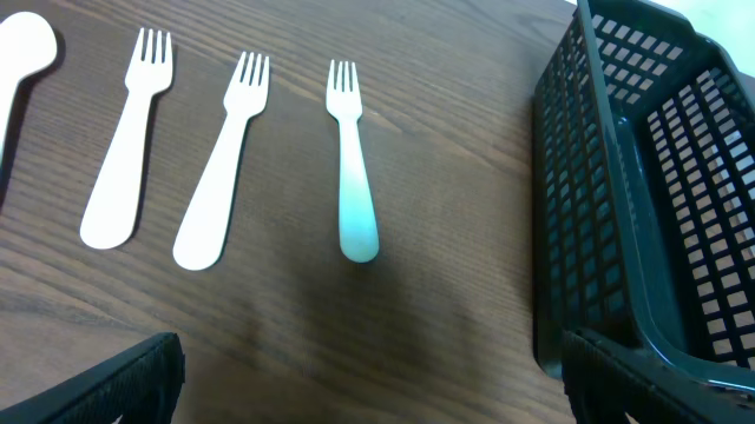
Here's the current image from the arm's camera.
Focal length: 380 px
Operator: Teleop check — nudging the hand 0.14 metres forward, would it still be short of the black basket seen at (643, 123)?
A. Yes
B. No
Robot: A
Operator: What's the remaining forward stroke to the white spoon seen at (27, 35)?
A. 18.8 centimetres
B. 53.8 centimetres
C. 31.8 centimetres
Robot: A
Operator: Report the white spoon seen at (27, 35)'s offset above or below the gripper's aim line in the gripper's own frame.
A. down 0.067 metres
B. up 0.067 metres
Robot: B
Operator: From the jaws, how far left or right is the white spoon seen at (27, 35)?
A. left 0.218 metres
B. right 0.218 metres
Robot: A
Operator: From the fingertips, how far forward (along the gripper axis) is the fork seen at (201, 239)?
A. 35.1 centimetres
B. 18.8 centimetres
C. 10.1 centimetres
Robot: C
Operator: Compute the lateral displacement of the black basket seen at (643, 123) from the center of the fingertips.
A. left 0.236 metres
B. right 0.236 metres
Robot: B
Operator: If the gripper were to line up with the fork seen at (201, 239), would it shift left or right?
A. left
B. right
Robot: A
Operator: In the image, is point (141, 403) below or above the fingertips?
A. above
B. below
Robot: B
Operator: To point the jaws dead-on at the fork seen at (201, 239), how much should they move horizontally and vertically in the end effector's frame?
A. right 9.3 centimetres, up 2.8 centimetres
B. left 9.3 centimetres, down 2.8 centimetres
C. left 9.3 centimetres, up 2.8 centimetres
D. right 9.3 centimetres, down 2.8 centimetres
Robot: B
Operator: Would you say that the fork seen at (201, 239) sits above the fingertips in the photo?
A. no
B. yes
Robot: B
